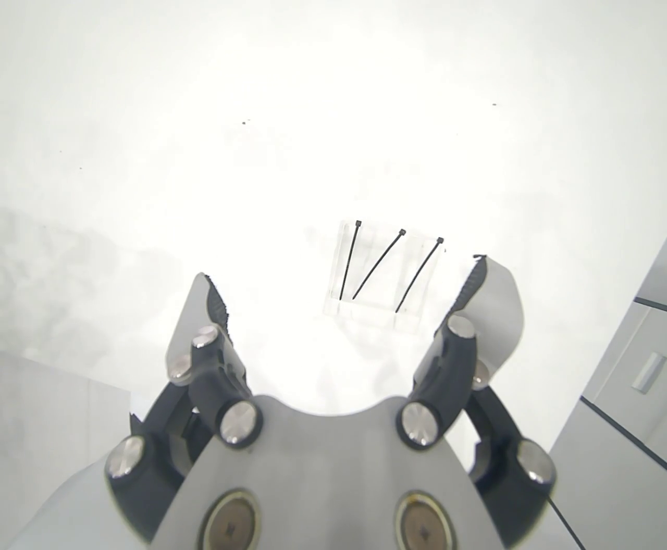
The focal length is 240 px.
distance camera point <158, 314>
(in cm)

That's 28.8cm.

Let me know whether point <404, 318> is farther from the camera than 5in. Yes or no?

yes

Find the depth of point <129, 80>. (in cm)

Roughly 23.3cm from the viewpoint.

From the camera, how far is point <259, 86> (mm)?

Close to 227mm.

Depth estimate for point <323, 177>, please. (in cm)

I'd say 24.1cm.

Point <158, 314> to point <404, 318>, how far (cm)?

Just about 30.0cm.

